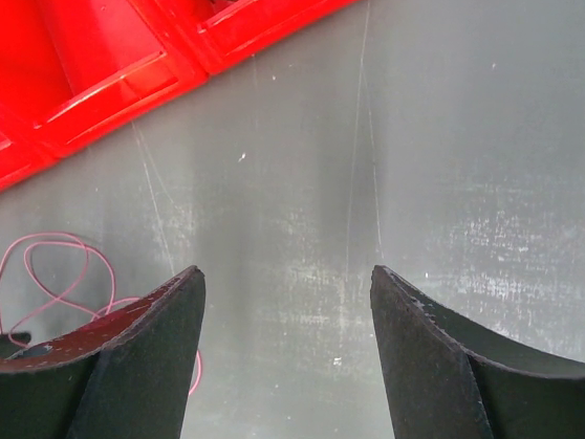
Q: Ranking the spot at (414,389) and the spot at (29,179) by distance from the camera, which comes out farther?
A: The spot at (29,179)
Q: please estimate depth for the spot at (560,226)
In millimeters, please.
A: Around 230 millimetres
Q: Which of these two is further from the camera: the spot at (230,263), the spot at (567,276)?
A: The spot at (230,263)
